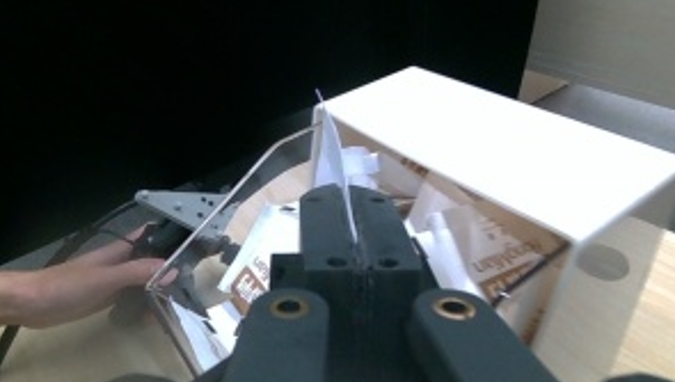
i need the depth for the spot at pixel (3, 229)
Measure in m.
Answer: 0.571 m
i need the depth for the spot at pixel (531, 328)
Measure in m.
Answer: 0.169 m
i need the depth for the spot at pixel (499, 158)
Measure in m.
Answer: 0.191 m
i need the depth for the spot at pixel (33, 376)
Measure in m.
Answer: 0.428 m
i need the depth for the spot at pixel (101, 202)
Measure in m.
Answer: 0.647 m
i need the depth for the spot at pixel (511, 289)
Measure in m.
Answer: 0.149 m
